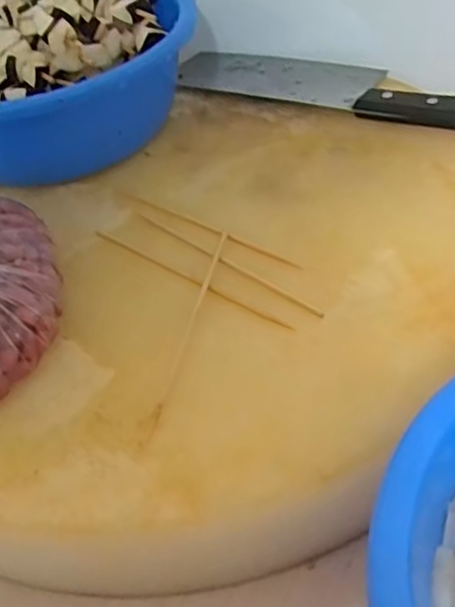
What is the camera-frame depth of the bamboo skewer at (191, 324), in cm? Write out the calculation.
Edges: (225, 232), (149, 435)
True size across the line of sight ≈ 10.6 cm
Size in the image = √((225 − 149)² + (435 − 232)²) = 217 px
Focal length ≈ 660 px
Depth = focal length × true size ÷ size in the image = 660 × 10.6 ÷ 217 = 32.2 cm
